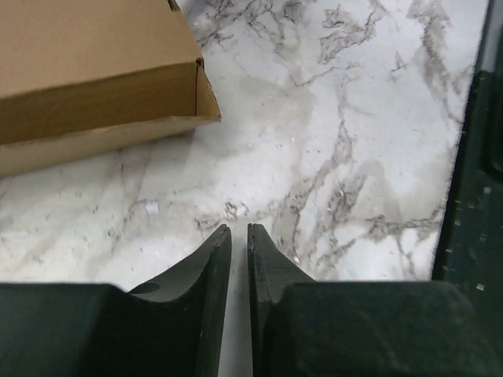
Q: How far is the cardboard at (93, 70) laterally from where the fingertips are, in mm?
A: left 58 millimetres
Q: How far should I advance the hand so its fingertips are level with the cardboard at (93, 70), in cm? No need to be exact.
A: about 4 centimetres
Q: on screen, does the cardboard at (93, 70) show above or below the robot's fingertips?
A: above
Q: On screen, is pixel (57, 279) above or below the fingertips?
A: below
